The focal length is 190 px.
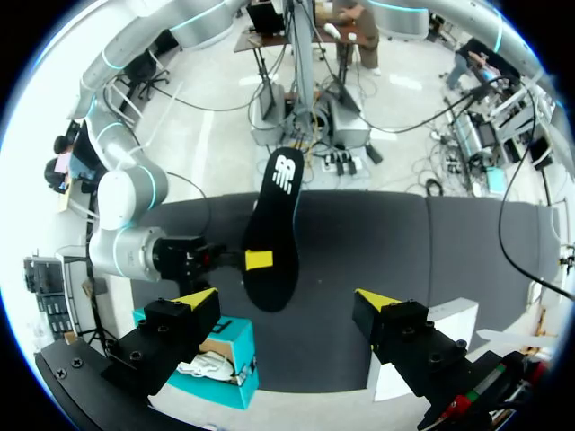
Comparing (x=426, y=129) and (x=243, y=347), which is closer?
(x=243, y=347)

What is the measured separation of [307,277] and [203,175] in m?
1.35

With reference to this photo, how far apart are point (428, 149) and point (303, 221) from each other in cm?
151.8

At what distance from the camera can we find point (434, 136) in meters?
1.25

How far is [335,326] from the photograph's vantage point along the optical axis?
0.49 m

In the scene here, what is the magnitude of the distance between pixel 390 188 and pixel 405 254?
93.3 cm

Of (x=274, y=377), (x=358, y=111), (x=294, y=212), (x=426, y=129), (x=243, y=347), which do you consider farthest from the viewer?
(x=426, y=129)

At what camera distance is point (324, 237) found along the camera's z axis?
53.7 centimetres

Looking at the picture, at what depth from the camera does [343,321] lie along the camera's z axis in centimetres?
49.3

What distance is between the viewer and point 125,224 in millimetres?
245

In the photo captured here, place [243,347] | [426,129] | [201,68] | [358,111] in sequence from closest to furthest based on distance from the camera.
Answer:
1. [243,347]
2. [358,111]
3. [426,129]
4. [201,68]

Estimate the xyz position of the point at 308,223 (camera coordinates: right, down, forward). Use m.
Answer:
(0.059, 0.008, 0.548)

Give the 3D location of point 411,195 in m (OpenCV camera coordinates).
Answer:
(0.397, -0.081, 0.519)

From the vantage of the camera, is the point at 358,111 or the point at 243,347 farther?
the point at 358,111

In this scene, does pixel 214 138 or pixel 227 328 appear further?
pixel 214 138

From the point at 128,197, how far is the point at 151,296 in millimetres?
579

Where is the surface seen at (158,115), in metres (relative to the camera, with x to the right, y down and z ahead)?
(-1.669, -1.351, 1.739)

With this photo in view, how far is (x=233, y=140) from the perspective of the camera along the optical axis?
1.48 m

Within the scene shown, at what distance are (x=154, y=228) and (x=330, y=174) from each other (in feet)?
3.68

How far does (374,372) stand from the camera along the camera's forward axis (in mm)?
402

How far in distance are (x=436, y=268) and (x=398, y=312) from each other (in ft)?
2.01

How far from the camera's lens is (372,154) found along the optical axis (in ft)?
4.17

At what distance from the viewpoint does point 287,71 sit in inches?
60.96
